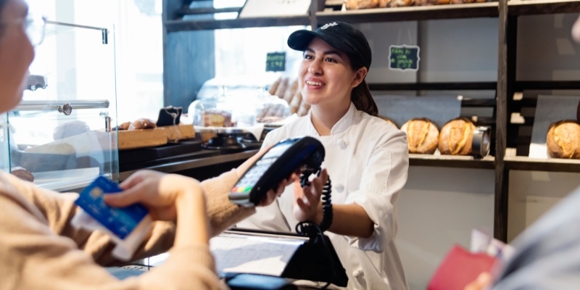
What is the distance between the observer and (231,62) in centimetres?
416

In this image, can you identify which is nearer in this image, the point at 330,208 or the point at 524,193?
the point at 330,208

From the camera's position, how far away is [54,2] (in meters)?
2.30

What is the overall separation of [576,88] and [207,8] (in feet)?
7.03

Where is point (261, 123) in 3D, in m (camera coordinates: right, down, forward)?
(-0.16, -0.12, 3.38)

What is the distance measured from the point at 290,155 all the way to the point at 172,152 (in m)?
1.72

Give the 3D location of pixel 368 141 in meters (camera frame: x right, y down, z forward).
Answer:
(0.26, -0.01, 2.02)

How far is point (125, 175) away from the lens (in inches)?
90.8

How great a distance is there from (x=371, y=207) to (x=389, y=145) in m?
0.28

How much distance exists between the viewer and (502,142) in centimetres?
291

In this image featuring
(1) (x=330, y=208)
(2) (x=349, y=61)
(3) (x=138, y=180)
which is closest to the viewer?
(3) (x=138, y=180)

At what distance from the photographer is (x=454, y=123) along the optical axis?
308 cm

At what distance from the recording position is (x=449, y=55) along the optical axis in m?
3.47

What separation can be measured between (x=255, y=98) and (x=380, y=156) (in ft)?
5.74

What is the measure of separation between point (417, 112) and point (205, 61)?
60.2 inches

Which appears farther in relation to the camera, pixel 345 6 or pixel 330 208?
pixel 345 6

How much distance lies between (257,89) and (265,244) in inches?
87.6

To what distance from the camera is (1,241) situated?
0.64m

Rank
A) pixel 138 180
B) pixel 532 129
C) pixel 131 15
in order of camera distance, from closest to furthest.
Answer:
pixel 138 180 → pixel 532 129 → pixel 131 15

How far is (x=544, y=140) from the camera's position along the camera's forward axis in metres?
2.98

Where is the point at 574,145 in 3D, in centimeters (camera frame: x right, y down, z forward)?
(127, 0, 279)

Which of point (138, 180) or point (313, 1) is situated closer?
point (138, 180)

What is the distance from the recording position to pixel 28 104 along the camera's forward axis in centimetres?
169
